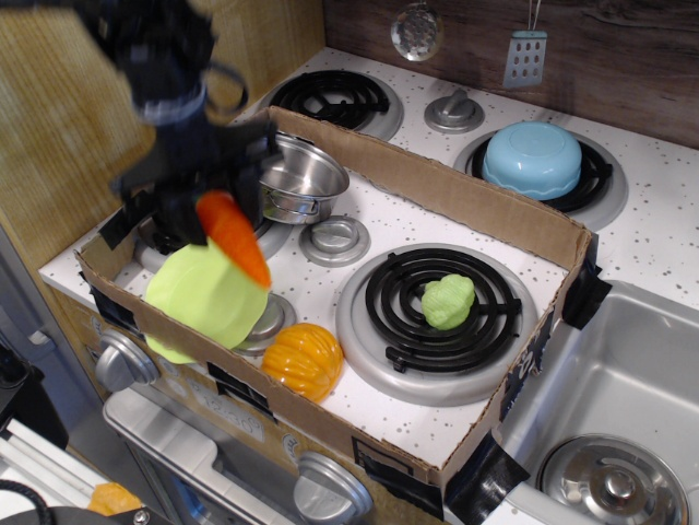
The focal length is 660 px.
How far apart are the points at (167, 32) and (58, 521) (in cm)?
22.5
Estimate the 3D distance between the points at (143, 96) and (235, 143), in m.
0.064
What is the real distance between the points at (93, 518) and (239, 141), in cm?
21.4
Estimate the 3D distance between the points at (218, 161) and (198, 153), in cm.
1.4
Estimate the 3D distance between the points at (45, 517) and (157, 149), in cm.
20.9
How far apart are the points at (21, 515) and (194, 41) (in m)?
0.226
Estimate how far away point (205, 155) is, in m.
0.375
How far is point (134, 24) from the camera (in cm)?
33.0
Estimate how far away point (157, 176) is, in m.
0.378
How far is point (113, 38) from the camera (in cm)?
32.7
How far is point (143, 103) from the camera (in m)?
0.342
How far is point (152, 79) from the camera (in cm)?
32.8
